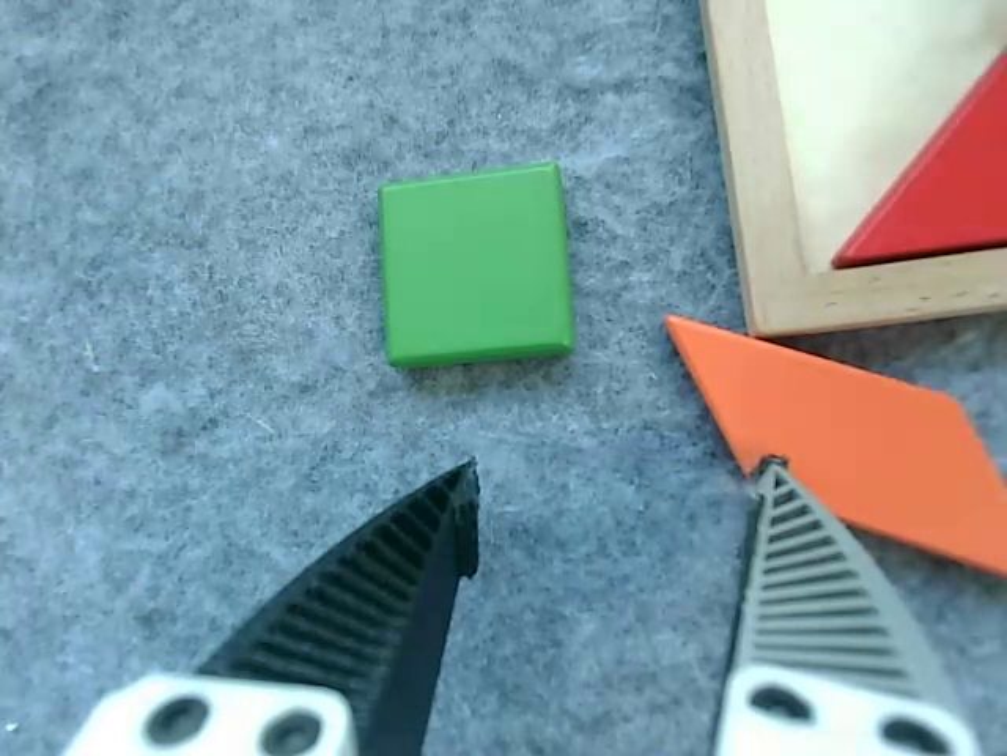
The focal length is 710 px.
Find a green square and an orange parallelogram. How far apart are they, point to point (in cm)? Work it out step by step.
Green square: at (474, 263), depth ≈ 12.9 cm
Orange parallelogram: at (858, 440), depth ≈ 11.7 cm
Offset in the image plane ≈ 7.1 cm
Depth offset = 12.9 − 11.7 = 1.2 cm
Distance = √(offset in the image plane² + depth offset²) = √(7.1² + 1.2²) = 7.2 cm
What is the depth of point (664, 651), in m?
0.127
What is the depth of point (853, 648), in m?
0.086
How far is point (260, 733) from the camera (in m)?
0.070
